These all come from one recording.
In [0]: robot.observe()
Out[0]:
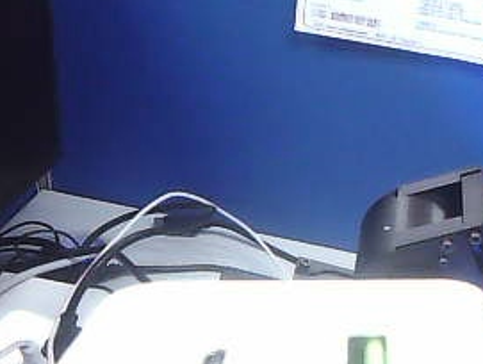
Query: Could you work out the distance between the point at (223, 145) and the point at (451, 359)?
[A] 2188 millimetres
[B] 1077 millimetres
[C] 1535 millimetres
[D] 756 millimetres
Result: D
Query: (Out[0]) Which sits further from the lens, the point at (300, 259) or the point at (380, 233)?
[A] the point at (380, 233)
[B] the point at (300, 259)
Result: B
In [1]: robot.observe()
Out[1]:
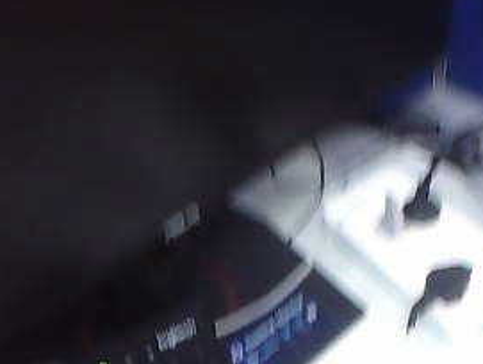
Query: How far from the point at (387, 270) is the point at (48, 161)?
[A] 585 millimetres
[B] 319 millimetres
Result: B
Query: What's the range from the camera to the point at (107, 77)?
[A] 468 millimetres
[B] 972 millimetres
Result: A
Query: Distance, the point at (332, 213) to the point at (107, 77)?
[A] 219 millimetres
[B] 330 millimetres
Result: B
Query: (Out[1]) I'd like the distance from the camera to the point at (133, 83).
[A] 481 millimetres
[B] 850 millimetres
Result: A
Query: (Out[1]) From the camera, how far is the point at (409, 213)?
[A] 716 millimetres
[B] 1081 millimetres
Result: A
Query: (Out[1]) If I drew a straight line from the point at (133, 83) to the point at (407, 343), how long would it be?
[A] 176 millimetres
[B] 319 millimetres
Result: B
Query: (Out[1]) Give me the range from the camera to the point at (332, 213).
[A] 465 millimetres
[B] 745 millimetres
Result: B
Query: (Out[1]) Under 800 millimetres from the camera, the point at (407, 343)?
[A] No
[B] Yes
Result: B
